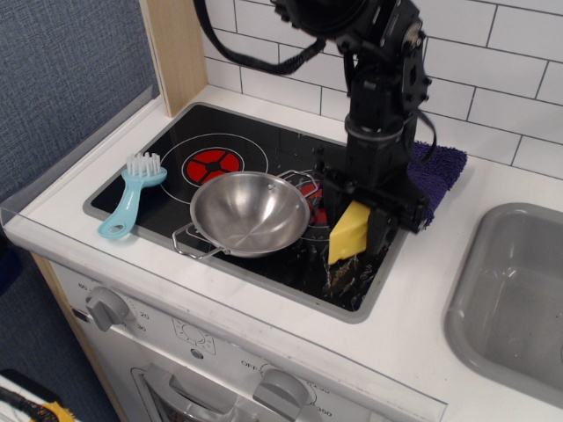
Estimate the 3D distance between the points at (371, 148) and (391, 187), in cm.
3.5
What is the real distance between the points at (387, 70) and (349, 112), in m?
0.041
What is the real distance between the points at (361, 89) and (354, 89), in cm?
0.6
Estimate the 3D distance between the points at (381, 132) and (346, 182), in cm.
7.0
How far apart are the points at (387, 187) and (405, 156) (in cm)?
3.3
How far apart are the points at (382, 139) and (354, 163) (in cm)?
3.8
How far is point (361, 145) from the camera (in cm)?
37.3
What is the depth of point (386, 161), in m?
0.380
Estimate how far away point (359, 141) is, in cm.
37.3
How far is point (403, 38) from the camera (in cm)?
31.0
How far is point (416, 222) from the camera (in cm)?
38.1
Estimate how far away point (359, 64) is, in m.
0.360
